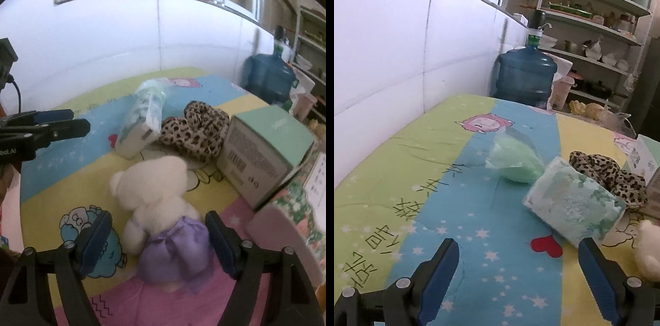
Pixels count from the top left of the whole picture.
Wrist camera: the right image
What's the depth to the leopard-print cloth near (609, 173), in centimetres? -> Roughly 22.0 centimetres from the viewpoint.
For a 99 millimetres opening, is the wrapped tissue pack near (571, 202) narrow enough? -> yes
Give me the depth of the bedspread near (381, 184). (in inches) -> 7.2 inches.
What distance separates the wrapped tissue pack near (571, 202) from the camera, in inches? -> It's roughly 6.3 inches from the lens.
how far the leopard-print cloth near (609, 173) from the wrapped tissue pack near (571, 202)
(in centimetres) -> About 9.2 centimetres apart.
